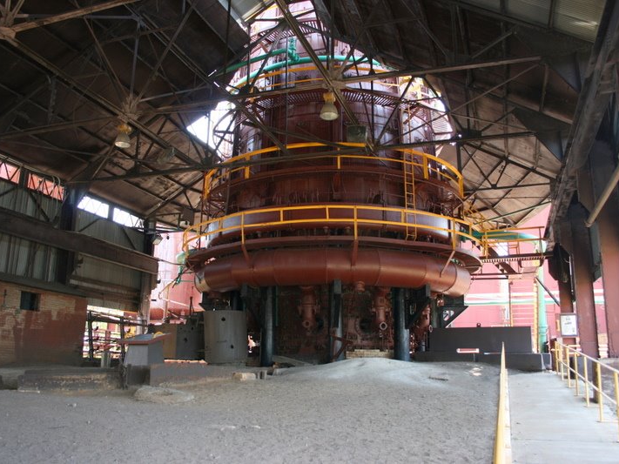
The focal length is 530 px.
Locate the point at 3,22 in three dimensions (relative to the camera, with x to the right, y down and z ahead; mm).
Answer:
(-5775, -3953, 9967)

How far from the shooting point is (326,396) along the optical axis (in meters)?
9.68

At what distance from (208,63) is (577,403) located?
16.3 metres

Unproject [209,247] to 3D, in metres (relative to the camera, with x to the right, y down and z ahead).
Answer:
(-3.14, 0.49, 16.69)

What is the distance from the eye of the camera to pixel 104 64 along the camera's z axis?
14.8m

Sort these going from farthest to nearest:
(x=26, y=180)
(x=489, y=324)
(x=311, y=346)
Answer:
1. (x=489, y=324)
2. (x=26, y=180)
3. (x=311, y=346)

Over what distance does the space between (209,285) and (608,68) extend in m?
12.5

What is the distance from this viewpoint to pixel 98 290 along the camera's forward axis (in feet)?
69.9

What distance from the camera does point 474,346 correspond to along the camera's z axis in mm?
16228

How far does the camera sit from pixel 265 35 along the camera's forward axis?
19.6 metres

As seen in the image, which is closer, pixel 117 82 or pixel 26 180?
pixel 117 82

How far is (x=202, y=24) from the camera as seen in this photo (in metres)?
18.4

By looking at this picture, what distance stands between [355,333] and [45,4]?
12923 mm

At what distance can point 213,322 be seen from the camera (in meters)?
14.6

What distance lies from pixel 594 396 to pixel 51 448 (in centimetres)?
959

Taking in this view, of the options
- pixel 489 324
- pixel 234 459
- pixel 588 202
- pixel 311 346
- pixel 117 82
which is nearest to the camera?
pixel 234 459

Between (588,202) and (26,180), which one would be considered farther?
(26,180)

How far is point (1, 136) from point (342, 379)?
1211 centimetres

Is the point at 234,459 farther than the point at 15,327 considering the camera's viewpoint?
No

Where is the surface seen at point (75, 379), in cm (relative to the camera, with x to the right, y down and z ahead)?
(-458, 289, 1035)

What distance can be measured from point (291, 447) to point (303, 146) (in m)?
11.2

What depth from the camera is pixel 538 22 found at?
32.9 feet

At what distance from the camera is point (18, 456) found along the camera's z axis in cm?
510
